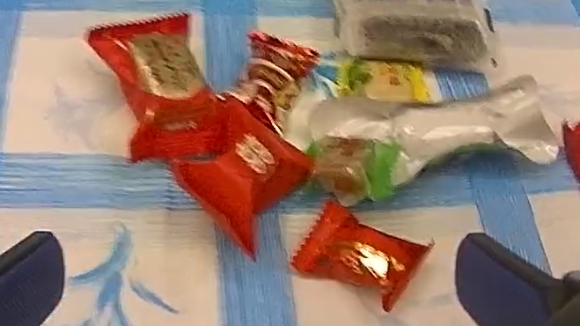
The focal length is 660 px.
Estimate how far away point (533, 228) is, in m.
0.27
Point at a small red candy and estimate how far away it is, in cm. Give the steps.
Pixel: (339, 248)
Edges: (309, 233), (410, 279)
Apparent size = √((410 − 309)² + (279 − 233)²) = 111 px
Physical size ≈ 4.3 cm
Distance = focal length × physical size / apparent size = 660 × 4.3 / 111 = 25.6 cm
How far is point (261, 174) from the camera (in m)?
0.24
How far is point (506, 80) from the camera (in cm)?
33.0
